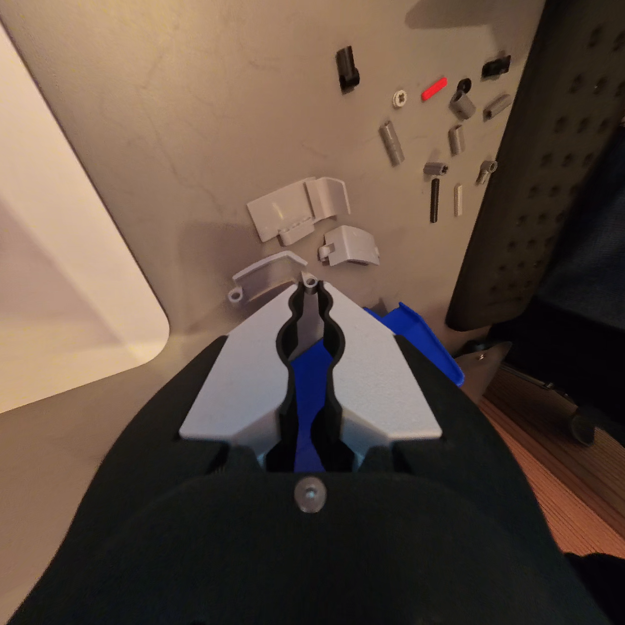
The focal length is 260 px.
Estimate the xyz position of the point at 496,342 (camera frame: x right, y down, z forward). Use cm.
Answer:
(20.9, 3.4, 29.8)

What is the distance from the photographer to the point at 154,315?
0.160 meters

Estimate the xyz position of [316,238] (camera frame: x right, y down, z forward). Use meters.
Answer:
(0.003, -0.050, 0.178)

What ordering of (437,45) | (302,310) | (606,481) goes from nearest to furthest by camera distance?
(302,310), (437,45), (606,481)

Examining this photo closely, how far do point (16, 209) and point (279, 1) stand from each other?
0.148 metres

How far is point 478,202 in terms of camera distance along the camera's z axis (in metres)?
0.215

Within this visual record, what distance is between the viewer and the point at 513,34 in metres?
0.159

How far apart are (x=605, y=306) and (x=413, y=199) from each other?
0.193m

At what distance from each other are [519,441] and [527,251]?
38.0 cm

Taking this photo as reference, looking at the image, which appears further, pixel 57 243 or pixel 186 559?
pixel 57 243

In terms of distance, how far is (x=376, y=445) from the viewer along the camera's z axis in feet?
0.202

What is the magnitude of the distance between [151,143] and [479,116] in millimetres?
203

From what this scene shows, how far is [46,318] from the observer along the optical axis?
0.139 m

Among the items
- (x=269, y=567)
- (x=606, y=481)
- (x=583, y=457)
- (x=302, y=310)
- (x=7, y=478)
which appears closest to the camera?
(x=269, y=567)

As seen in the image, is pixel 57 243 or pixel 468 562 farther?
pixel 57 243

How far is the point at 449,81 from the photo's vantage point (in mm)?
159

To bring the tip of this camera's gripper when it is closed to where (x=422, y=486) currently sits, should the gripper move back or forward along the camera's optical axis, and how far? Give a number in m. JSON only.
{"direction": "back", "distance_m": 0.101}

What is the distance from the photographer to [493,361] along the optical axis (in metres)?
0.322

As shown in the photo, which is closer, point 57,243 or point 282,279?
point 57,243

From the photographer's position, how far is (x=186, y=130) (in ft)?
0.412

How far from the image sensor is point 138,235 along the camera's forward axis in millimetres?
140

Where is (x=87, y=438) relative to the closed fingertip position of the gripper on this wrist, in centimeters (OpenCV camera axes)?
(-16.2, 10.6, 3.7)

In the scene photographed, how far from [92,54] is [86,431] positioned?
215 millimetres

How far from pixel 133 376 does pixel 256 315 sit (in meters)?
0.130

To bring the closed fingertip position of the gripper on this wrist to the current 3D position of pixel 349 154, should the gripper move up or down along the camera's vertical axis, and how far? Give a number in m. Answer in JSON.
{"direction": "up", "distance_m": 0.080}

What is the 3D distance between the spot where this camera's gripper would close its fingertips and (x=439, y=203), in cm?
12.9

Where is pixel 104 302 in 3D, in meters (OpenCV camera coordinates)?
(-0.116, -0.006, 0.146)
